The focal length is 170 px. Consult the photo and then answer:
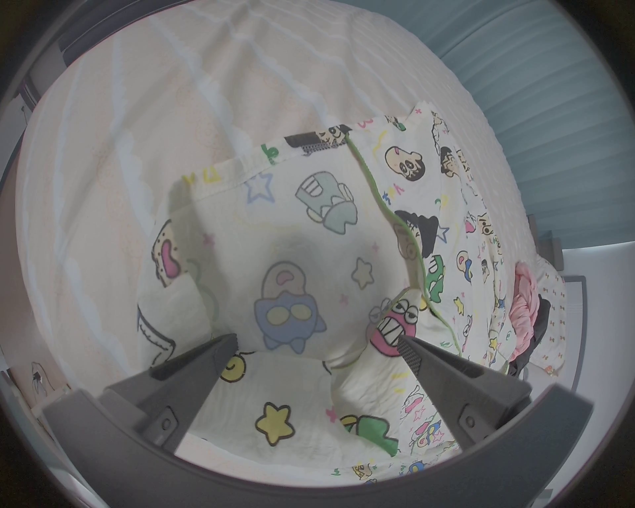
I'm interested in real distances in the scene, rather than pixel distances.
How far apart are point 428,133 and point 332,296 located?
0.682 feet

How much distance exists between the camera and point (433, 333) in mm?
135

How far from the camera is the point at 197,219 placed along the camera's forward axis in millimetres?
82

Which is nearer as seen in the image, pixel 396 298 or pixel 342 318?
pixel 342 318

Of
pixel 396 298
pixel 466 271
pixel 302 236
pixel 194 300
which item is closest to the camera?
pixel 194 300

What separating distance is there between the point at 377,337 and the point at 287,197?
0.113m

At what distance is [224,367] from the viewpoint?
7.3cm

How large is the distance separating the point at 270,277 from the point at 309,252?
0.093 ft

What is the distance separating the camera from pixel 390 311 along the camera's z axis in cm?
12.3

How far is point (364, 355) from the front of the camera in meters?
0.105

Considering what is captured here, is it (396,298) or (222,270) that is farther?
(396,298)

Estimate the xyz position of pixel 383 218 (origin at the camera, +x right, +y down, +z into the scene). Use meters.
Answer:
(0.054, -0.028, 0.132)

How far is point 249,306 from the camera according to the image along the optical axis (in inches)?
3.52

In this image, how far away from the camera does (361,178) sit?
0.422 ft

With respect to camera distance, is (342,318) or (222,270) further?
(342,318)

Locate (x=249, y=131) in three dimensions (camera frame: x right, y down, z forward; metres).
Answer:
(-0.047, -0.087, 0.101)

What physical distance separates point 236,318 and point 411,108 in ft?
1.029

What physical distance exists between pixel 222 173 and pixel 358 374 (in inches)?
6.19

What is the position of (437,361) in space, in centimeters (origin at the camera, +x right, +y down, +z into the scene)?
(4.9, 4.4, 5.4)

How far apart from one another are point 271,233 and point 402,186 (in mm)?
122

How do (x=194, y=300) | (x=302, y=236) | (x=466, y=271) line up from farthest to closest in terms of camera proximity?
(x=466, y=271)
(x=302, y=236)
(x=194, y=300)

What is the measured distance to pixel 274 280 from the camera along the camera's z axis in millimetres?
96

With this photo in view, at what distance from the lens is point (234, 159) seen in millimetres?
95
